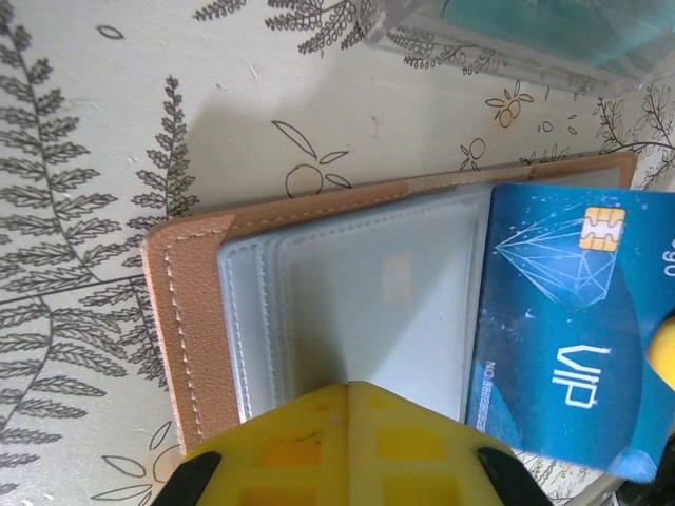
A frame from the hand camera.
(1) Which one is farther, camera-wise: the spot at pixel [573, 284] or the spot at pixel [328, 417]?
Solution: The spot at pixel [573, 284]
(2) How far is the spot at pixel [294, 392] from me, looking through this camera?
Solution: 8.8 cm
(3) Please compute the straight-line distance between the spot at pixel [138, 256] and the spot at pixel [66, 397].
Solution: 2.9 cm
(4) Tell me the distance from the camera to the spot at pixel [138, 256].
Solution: 7.3 cm
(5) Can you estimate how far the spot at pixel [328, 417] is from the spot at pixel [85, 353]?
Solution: 4.5 cm
